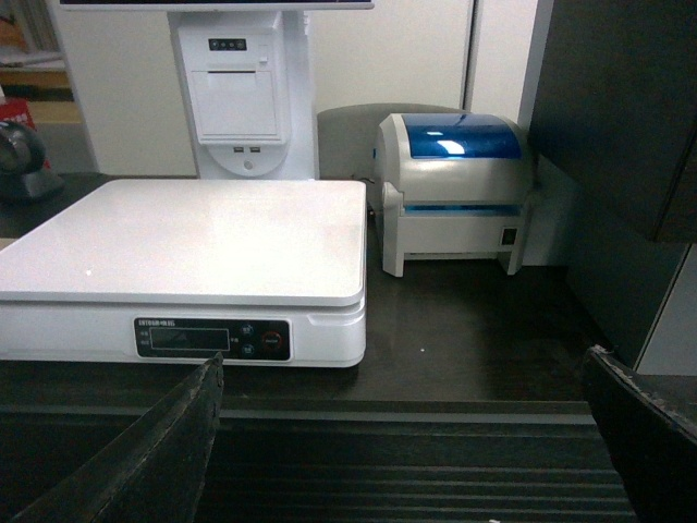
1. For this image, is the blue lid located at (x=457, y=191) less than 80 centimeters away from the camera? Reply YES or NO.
YES
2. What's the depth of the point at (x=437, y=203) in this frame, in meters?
0.494 meters
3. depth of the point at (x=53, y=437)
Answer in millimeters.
397 millimeters
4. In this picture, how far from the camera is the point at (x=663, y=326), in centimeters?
36.8 centimeters
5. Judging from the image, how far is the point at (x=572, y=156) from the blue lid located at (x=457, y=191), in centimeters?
12.8 centimeters
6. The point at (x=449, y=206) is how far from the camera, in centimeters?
50.1 centimeters
